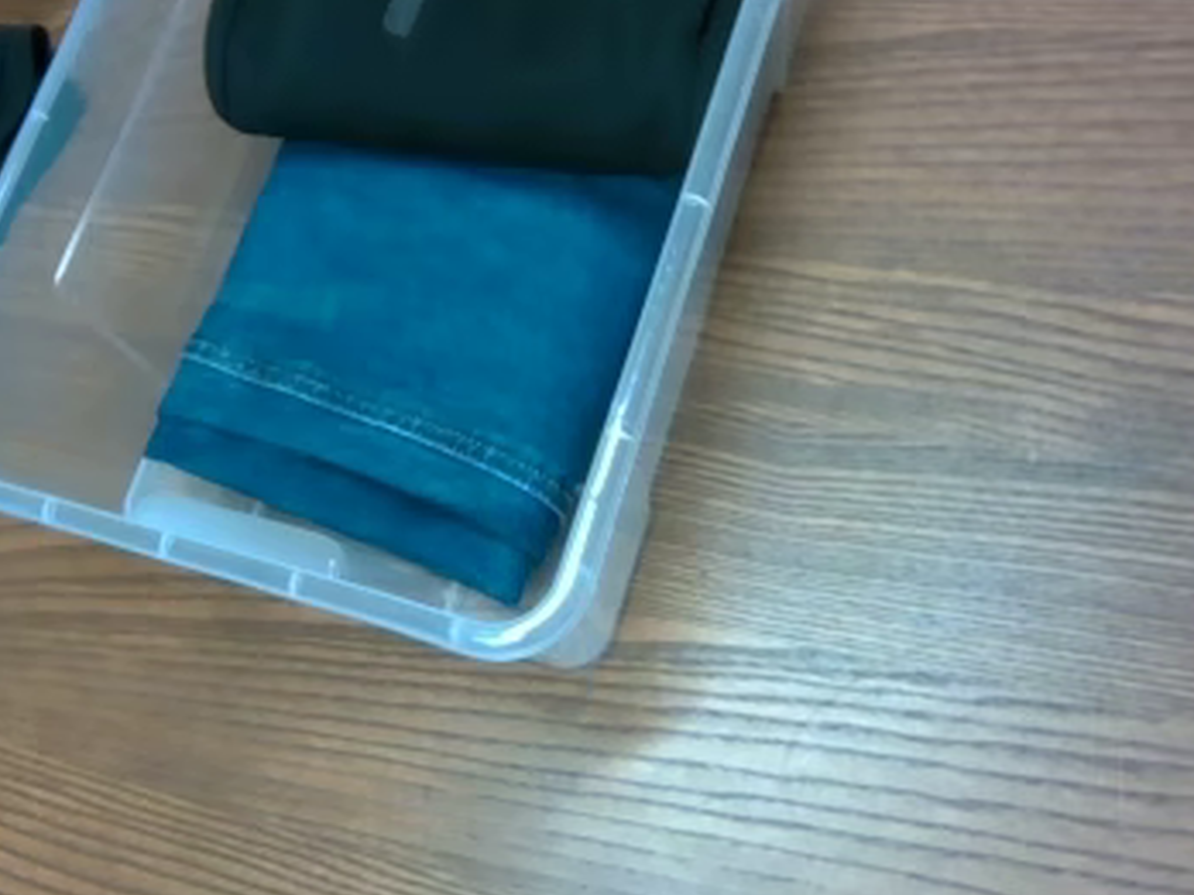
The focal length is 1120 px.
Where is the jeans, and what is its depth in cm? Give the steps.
Location: (389, 396)
Endpoints: (337, 530), (486, 168)
Apparent size = sqrt((486 - 337)^2 + (530 - 168)^2) = 391 px
Physical size: about 15.8 cm
Depth = focal length * physical size / apparent size = 1120 * 15.8 / 391 = 45.3 cm
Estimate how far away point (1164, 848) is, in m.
0.374
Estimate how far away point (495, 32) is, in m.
0.416
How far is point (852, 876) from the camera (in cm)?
39.9
